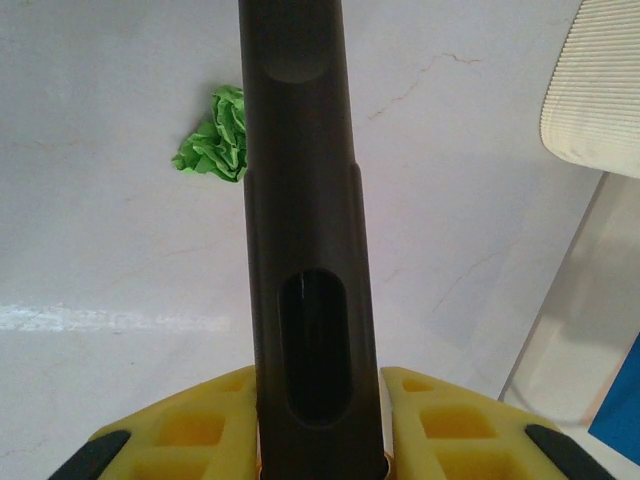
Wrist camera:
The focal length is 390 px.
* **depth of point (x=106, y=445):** 6.0 centimeters.
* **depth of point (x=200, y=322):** 29.3 centimeters.
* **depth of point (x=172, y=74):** 22.6 centimeters.
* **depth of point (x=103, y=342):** 25.6 centimeters.
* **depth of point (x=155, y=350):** 28.0 centimeters.
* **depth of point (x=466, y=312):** 52.6 centimeters.
